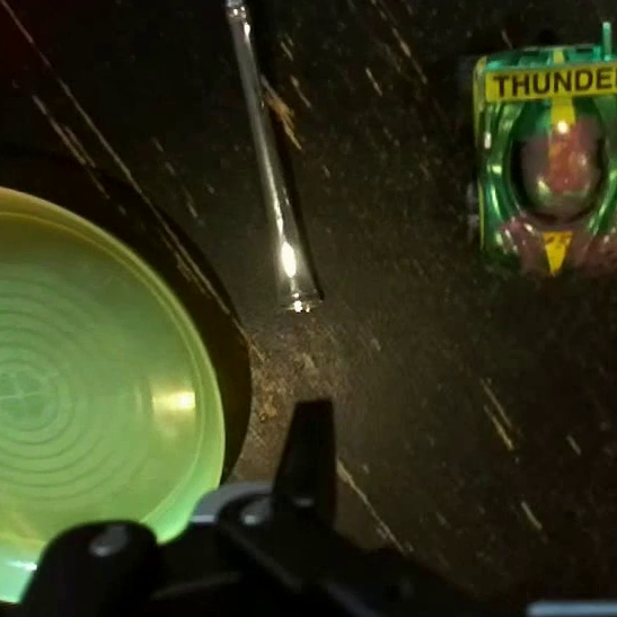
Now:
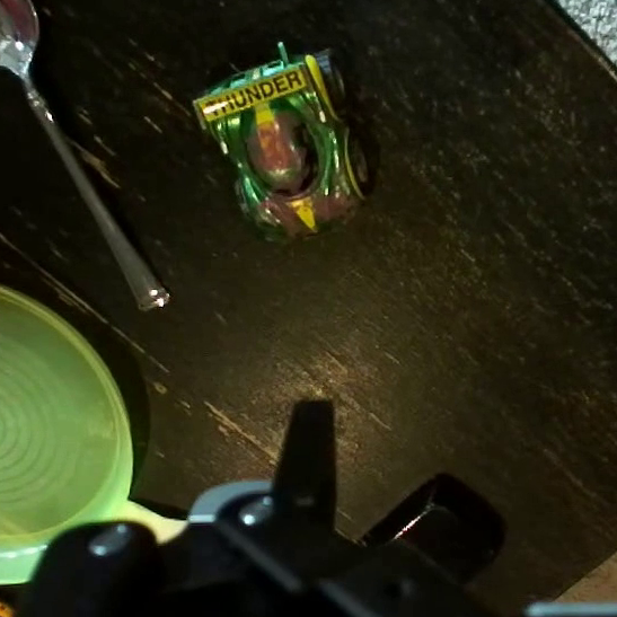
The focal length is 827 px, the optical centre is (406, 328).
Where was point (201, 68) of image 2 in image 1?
[461, 26]
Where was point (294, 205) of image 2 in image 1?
[547, 237]
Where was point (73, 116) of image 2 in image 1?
[272, 43]
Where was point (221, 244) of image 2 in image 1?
[409, 254]
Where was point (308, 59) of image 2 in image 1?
out of view
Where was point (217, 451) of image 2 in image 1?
hidden
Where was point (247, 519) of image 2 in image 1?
on the gripper
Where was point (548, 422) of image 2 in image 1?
out of view
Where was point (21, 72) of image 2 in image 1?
out of view
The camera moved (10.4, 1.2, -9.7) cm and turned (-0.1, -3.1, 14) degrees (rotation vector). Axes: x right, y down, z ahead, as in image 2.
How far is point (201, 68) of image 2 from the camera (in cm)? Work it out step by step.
In image 1: (461, 26)
Lens distortion: small
Without the rotation = (461, 26) rotated by (0.1, 3.1, -14) degrees = (430, 14)
Disparity in x = 430 − 201 = 229 px
Pixels from centre = 430 − 406 = 24 px
Depth = (focal length × move right − pixels from centre × move ahead) / disparity = (827 × 10.4 − 24 × (-9.7)) / 229 = (8600.8 − (-232.8)) / 229 = 8833.6 / 229 = 38.6 cm
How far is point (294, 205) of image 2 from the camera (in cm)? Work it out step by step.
In image 1: (547, 237)
Lens distortion: small
Without the rotation = (547, 237) rotated by (0.1, 3.1, -14) degrees = (566, 197)
Disparity in x = 566 − 294 = 272 px
Pixels from centre = 566 − 406 = 160 px
Depth = (focal length × move right − pixels from centre × move ahead) / disparity = (827 × 10.4 − 160 × (-9.7)) / 272 = (8600.8 − (-1552)) / 272 = 10152.8 / 272 = 37.3 cm
